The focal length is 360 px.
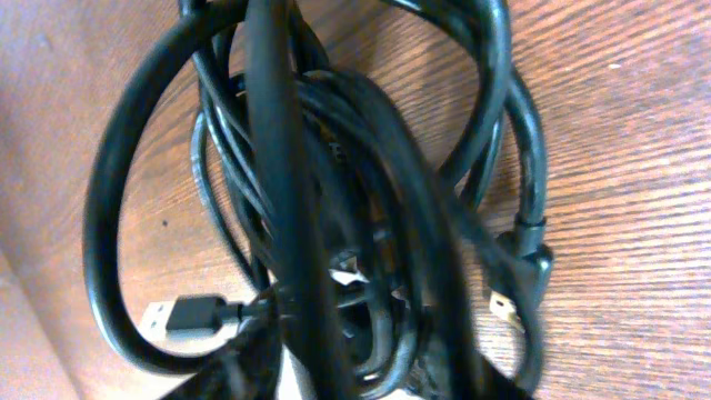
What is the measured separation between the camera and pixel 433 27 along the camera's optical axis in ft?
0.331

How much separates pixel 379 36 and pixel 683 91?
3.01 inches

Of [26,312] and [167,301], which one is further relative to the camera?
[26,312]

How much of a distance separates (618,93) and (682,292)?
0.051 metres

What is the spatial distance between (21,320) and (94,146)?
26.38 inches

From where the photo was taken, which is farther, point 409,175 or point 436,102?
point 436,102

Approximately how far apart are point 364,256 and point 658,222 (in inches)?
2.85

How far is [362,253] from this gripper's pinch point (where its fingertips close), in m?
0.021

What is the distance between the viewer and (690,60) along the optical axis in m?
0.074

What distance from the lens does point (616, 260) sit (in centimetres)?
9.4

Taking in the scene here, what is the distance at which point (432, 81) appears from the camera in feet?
0.349

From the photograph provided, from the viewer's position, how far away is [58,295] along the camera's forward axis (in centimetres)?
53.4

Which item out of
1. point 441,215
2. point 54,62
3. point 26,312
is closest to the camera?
point 441,215

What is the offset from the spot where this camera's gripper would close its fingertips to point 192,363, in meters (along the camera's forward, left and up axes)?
(0.002, 0.043, -0.010)

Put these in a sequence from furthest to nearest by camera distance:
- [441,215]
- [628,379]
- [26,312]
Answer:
[26,312] → [628,379] → [441,215]

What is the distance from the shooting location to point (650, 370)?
98 mm

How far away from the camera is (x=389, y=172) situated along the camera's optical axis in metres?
0.088

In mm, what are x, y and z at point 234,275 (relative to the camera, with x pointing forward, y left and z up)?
(210, 69, -45)

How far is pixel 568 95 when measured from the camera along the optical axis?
8.8cm

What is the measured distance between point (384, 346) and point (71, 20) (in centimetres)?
27.3

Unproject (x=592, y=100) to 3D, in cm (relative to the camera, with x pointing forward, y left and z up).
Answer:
(8.5, -5.7, 2.3)

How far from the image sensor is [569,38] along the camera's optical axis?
0.084 meters

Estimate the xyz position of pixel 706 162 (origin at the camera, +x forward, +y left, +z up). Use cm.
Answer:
(7.8, -7.7, 0.8)

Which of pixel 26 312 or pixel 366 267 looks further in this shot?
pixel 26 312

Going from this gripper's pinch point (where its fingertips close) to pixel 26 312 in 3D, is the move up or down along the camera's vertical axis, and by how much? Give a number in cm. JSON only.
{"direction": "down", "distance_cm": 18.8}

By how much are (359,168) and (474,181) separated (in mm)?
33

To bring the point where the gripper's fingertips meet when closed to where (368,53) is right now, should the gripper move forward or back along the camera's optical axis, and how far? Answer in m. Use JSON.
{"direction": "forward", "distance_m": 0.021}
